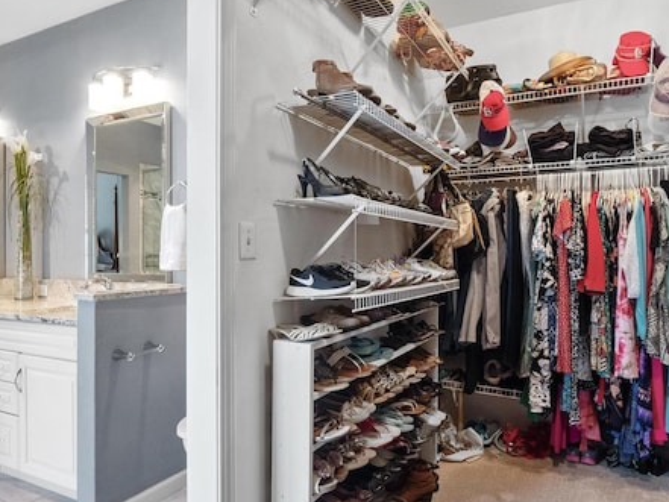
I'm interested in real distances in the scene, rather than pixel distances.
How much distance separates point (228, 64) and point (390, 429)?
1.41 metres

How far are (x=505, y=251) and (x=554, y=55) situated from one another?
4.18 feet

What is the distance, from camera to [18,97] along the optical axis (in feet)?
10.6

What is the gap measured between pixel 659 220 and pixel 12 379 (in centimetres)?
321

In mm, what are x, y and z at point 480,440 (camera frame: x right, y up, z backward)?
(852, -1101, -2607)

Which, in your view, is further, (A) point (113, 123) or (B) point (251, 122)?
(A) point (113, 123)

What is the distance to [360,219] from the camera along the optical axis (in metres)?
1.99

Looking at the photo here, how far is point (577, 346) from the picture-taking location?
2275 millimetres

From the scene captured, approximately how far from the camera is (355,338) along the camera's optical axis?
76.0 inches

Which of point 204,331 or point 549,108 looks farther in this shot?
point 549,108

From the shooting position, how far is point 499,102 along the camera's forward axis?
2.46m

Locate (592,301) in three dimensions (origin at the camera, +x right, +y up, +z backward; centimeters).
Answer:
(134, -26, -227)

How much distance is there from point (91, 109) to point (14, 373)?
4.81 ft

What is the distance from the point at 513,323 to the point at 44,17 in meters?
3.22

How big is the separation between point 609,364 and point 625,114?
1.48 metres

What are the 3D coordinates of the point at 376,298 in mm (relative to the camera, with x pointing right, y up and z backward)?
(158, -168, -1650)

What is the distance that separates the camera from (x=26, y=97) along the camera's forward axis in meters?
3.20

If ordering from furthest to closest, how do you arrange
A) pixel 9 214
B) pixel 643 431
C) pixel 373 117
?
pixel 9 214
pixel 643 431
pixel 373 117

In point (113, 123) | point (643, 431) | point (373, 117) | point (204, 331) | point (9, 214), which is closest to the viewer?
point (204, 331)

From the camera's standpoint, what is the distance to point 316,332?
1.50 metres

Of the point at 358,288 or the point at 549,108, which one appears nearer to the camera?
the point at 358,288

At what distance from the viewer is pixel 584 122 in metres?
2.71

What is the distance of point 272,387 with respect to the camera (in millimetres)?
1516
